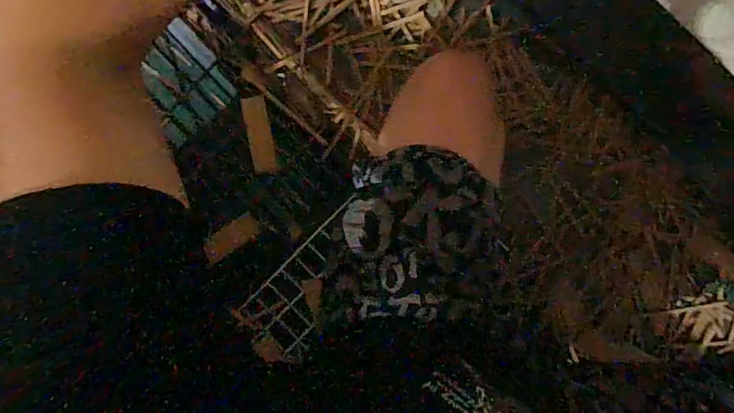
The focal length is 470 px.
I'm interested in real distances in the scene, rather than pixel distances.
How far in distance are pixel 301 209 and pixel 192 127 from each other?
0.26 metres

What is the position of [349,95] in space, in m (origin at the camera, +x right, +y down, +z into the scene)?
(-0.032, -0.202, 0.854)

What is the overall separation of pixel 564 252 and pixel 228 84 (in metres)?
0.68

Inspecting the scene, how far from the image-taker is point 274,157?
2.917ft

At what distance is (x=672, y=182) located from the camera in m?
0.80

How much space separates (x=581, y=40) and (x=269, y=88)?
54.8 cm

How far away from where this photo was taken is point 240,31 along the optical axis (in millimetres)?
860

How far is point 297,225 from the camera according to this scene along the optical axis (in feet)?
2.83

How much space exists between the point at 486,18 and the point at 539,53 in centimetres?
10.8

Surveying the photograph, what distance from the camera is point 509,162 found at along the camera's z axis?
2.798 feet

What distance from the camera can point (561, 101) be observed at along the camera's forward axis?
2.675 feet

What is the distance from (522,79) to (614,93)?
0.15 meters

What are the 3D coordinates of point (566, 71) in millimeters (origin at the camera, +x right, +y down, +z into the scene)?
(341, -230, 805)

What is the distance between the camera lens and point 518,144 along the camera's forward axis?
84.6cm

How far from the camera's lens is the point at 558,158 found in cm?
83.0

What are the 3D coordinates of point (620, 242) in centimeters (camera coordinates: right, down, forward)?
(44.1, 6.2, 82.0)

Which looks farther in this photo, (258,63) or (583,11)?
(258,63)

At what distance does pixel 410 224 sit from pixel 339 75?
0.41 metres

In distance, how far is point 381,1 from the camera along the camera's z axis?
2.691ft

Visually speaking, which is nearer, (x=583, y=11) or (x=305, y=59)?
(x=583, y=11)
